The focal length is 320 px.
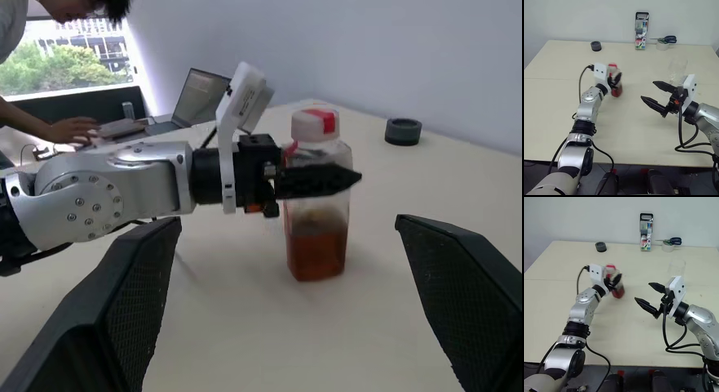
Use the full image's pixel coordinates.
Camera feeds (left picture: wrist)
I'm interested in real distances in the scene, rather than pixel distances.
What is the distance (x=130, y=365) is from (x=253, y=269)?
270 mm

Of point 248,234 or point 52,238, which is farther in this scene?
point 248,234

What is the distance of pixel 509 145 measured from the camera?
0.56m

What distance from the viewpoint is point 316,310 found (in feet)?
0.93

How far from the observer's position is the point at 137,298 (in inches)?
2.72

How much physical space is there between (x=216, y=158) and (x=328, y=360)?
0.18 m

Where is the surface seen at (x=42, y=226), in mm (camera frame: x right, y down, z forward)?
(-149, 21, 220)

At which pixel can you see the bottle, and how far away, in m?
(316,244), 0.290 m

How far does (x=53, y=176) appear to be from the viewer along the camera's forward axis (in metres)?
0.22

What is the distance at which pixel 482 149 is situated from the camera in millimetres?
572

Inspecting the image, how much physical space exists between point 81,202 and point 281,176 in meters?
0.15

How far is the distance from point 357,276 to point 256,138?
168 millimetres

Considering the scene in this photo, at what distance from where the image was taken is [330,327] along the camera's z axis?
0.883 feet

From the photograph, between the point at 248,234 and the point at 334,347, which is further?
the point at 248,234

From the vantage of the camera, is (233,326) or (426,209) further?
(426,209)

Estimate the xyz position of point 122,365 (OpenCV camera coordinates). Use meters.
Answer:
(-0.026, 0.033, 0.062)

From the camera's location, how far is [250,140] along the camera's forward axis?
268 mm

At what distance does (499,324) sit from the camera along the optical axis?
61mm
